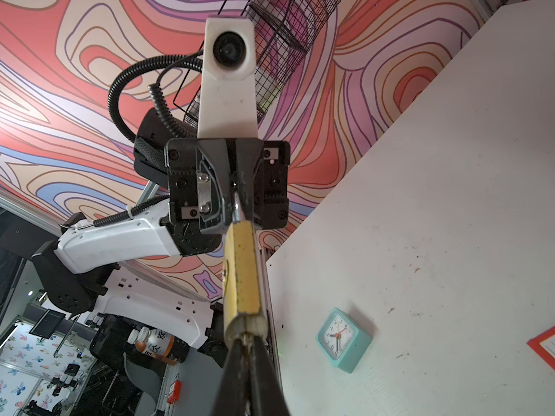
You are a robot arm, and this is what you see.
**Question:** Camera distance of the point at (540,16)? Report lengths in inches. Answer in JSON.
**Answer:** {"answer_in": 18.0}

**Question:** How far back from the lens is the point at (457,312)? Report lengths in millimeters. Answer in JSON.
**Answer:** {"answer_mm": 326}

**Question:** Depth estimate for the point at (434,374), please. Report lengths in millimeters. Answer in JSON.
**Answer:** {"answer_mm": 310}

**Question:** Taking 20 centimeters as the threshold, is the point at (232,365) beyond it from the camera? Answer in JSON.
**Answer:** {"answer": false}

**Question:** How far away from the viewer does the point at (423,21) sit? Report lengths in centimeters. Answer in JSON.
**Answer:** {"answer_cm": 58.3}

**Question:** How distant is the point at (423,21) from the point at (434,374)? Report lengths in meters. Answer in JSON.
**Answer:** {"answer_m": 0.625}

